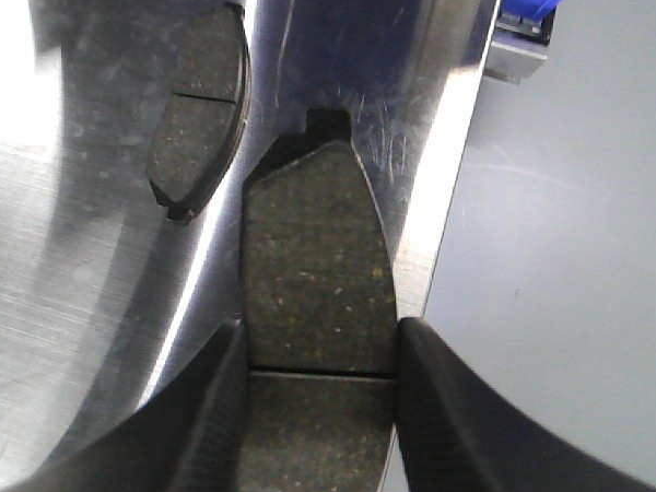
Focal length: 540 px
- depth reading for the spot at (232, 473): 10.2 centimeters
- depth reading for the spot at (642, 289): 109.5 centimeters
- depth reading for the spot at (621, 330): 104.7 centimeters
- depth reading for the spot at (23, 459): 25.1 centimeters
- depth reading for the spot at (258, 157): 26.9 centimeters
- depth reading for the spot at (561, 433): 102.3 centimeters
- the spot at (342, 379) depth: 12.3 centimeters
